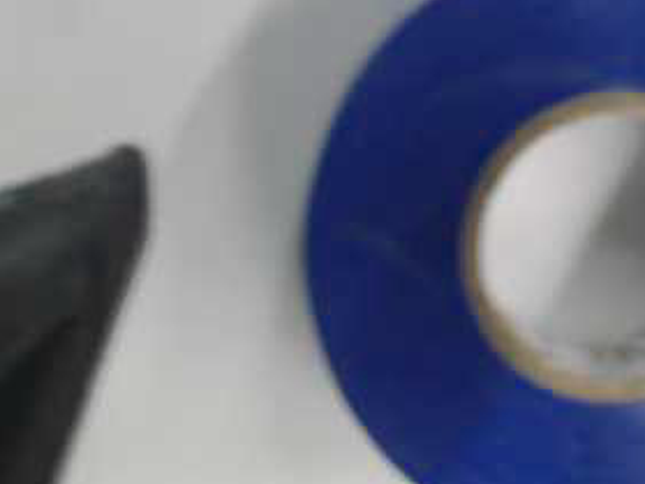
Camera distance of the spot at [599, 418]? Use metres. Number only.
0.179

the depth at the spot at [456, 244]? Use metres. Number only.
0.177

Camera-to-spot at [63, 424] range? Use metres. Number only.
0.145

What's the z-distance of the spot at [227, 202] from the camera? Use metres. Number only.
0.194

What distance is the spot at [357, 362] from the camera at? Use metres. Number only.
0.179

How much distance separates the camera from the spot at [130, 462]? Use metres. Number only.
0.199

